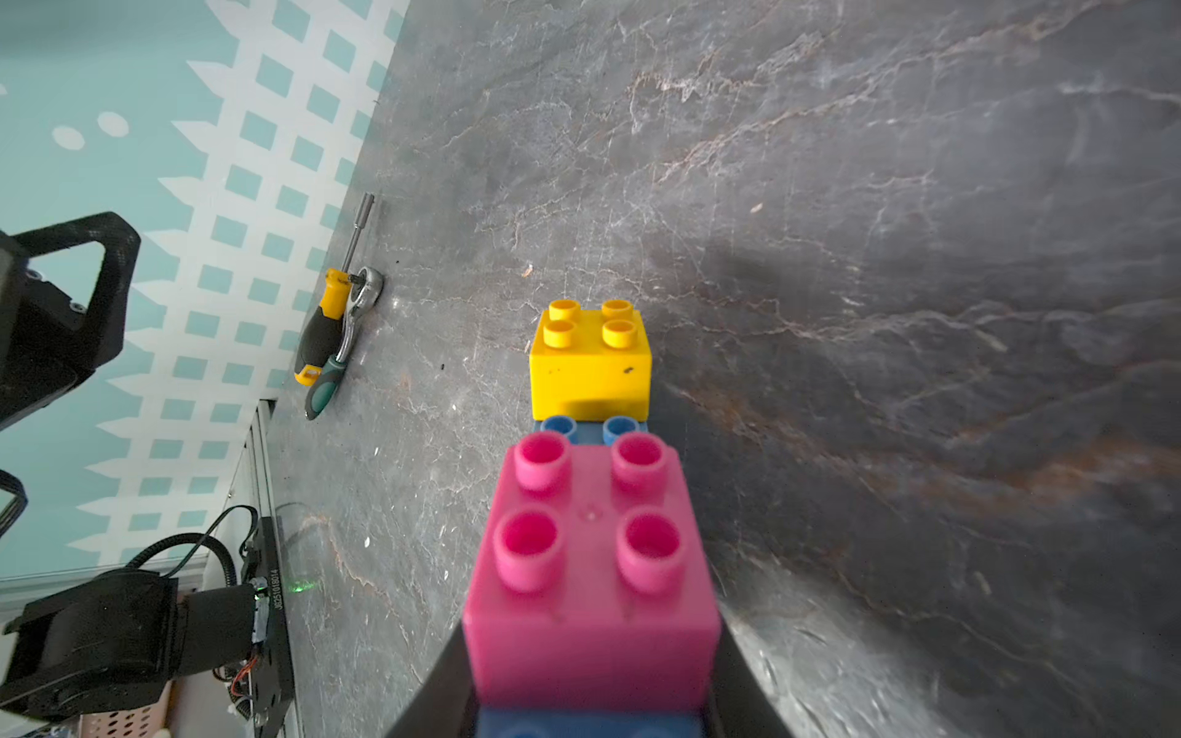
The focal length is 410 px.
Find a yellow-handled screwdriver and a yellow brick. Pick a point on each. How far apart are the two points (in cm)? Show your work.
Yellow-handled screwdriver: pixel (322, 334), depth ≈ 38.9 cm
Yellow brick: pixel (592, 352), depth ≈ 10.9 cm
Gap across the image ≈ 24.7 cm
Depth gap = 38.9 - 10.9 = 28.0 cm
Straight-line distance = √(gap across the image² + depth gap²) = √(24.7² + 28.0²) = 37.3 cm
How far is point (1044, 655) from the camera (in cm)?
8.5
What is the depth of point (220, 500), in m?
0.63
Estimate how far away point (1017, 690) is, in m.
0.09
